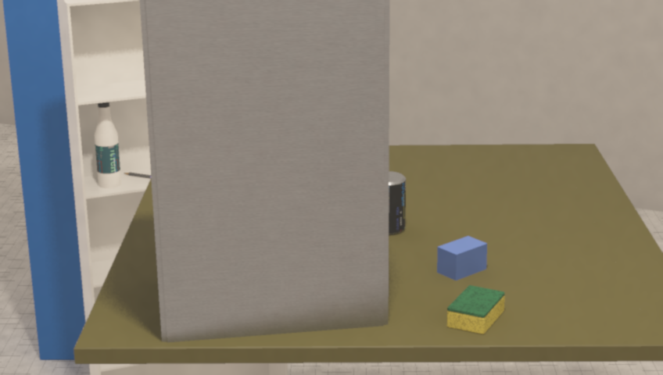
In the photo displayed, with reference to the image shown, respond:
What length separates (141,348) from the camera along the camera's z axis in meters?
1.953

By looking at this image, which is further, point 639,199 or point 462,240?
point 639,199

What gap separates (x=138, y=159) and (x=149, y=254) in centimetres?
104.5

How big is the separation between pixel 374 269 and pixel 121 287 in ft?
1.596

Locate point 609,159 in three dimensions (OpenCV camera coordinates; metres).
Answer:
(1.160, -0.116, 5.103)

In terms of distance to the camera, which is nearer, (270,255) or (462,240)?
(270,255)

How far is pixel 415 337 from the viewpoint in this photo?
1.976 metres

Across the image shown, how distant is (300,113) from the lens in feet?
6.141

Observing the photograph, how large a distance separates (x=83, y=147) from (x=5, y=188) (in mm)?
2327

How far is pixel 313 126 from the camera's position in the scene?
6.175 feet

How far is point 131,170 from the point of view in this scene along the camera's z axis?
332.5 cm

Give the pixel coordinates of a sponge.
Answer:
[475,309]

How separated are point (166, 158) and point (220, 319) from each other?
28.6cm

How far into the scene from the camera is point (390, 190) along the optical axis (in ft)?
7.716

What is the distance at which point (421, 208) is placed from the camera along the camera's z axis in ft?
8.274

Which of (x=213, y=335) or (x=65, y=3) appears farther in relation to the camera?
(x=65, y=3)

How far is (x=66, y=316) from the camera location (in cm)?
385.1

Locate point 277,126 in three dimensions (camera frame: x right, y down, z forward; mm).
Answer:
(-83, -93, 1874)
